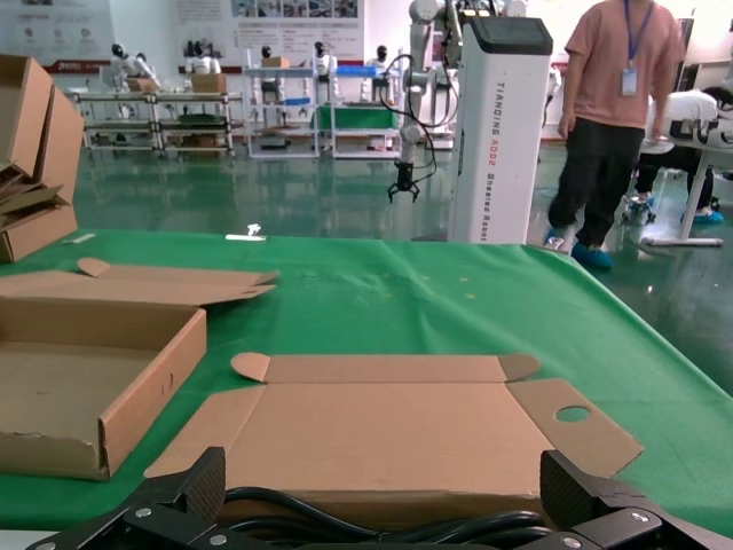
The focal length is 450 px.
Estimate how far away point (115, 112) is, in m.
5.97
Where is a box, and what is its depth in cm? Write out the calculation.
Location: (393, 441)
Endpoints: (174, 441), (637, 443)
Size in the image = √((637 - 174)² + (443 - 441)²) = 463 px
Real size ≈ 34.0 cm
Depth = focal length × real size / size in the image = 450 × 34.0 / 463 = 33.0 cm
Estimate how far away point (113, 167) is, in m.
5.28
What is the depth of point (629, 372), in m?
0.48
